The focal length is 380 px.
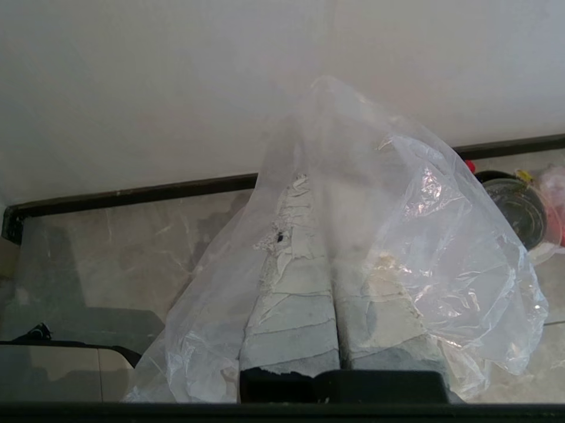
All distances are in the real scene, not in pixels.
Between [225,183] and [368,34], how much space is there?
423mm

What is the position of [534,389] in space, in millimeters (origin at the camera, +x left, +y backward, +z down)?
(-427, -632, 303)

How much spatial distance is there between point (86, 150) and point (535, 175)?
0.890 m

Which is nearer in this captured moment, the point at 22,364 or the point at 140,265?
the point at 22,364

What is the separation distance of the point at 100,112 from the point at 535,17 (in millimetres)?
639

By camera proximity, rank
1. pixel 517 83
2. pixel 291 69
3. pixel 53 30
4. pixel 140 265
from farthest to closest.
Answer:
pixel 140 265
pixel 517 83
pixel 291 69
pixel 53 30

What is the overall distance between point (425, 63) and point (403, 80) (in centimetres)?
4.0

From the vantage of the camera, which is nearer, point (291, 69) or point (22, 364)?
point (22, 364)

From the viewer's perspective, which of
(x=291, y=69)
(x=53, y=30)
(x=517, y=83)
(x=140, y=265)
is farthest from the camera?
(x=140, y=265)

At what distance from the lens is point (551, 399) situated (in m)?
0.630

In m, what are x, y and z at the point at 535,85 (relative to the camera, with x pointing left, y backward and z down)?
(-0.437, -0.647, -0.219)

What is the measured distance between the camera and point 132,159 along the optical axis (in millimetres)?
695

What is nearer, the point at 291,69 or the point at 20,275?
the point at 291,69

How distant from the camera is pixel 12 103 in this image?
53.7cm

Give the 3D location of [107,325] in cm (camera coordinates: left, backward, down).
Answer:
(32.5, -70.5, 21.1)

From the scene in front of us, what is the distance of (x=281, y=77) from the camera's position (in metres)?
0.561

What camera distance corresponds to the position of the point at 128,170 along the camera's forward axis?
73.0 centimetres

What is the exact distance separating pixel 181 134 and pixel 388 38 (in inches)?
14.11

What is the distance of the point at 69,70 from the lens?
1.638 ft

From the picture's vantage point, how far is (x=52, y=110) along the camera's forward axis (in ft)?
1.834

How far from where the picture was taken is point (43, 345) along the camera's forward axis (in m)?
0.463

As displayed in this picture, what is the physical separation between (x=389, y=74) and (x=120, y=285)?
614 millimetres

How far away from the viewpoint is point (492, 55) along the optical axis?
0.571 meters
